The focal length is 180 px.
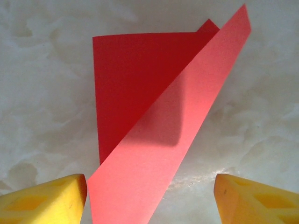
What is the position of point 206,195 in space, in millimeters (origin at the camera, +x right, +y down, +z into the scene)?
(40, 57, 128)

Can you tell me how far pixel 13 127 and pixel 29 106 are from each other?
21 mm

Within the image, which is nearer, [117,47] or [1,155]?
[117,47]

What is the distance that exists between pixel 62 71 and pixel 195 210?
133 millimetres

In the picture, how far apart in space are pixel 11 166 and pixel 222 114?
15.8 cm

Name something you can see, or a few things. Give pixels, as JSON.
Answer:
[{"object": "red paper plane", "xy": [154, 116]}]

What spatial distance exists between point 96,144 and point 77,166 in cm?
2.3

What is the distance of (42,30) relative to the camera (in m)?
0.118

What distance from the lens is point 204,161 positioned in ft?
0.405

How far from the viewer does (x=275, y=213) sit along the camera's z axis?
0.058 m

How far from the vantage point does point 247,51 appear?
110 mm

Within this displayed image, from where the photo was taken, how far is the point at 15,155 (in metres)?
0.136

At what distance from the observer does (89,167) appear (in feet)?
0.433

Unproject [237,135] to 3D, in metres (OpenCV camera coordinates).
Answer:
(0.057, 0.014, 0.119)

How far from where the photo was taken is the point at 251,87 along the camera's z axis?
11.3 cm

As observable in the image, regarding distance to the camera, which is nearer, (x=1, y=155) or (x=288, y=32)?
(x=288, y=32)

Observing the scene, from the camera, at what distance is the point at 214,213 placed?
0.129 metres
